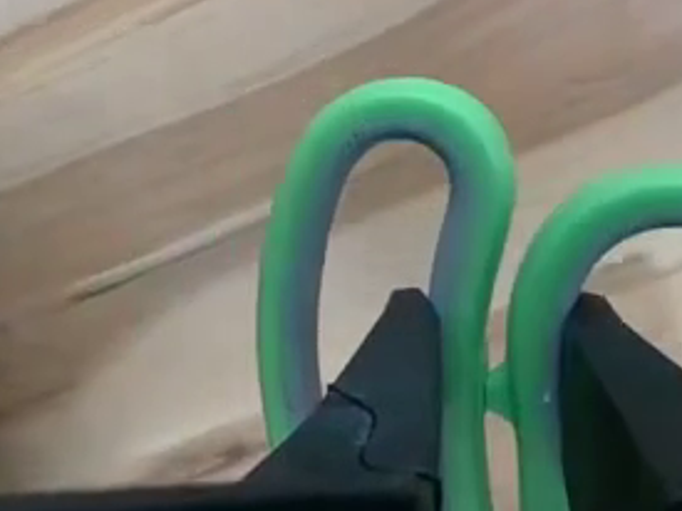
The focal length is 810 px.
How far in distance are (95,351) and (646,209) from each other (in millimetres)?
142

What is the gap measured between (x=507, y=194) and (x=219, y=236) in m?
0.10

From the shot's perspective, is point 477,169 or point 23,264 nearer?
point 477,169

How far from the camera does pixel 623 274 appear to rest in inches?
7.32

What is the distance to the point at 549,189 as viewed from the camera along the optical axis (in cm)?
18.1

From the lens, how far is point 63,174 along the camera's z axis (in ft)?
0.61

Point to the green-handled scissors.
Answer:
(527, 284)

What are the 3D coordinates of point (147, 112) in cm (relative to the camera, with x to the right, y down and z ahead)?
(-4.2, -3.1, 18.1)

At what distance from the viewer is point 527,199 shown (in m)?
0.18

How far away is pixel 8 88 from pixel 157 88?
3.1 cm

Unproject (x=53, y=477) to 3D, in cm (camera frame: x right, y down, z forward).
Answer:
(-6.7, 5.2, 20.4)

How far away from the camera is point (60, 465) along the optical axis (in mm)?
203

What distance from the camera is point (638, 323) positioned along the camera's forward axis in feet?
0.62

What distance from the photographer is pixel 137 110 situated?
0.18m

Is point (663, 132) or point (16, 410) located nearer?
point (663, 132)

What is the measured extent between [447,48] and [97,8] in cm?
7.5

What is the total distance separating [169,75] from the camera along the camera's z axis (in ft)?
0.58
